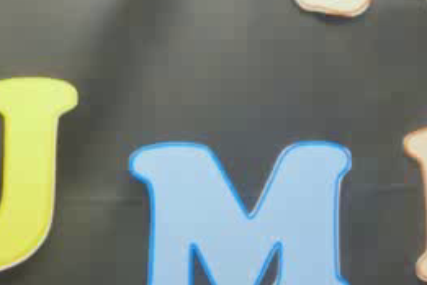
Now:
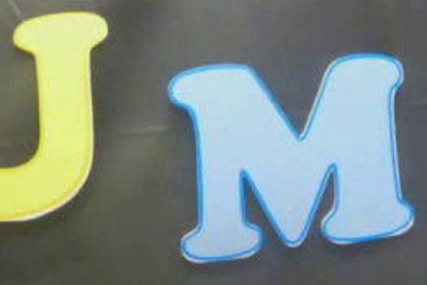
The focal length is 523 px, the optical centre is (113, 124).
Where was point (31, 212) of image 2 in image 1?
out of view
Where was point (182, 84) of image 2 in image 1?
[143, 158]
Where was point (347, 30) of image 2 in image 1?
[303, 116]
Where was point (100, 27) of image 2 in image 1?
[70, 95]
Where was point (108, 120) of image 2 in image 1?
[69, 186]
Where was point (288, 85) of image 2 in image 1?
[243, 166]
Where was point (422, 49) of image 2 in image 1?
[372, 139]
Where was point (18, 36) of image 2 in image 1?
out of view
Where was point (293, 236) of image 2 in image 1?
out of view
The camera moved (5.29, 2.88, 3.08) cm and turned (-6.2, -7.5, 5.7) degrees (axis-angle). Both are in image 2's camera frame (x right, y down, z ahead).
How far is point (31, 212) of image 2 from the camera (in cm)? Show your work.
Match in image 1: out of view, so can't triangulate
Depth ≈ 79.6 cm
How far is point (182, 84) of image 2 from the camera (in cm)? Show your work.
Match in image 1: (143, 158)
Lens distortion: too large to triangulate
Depth ≈ 82.6 cm
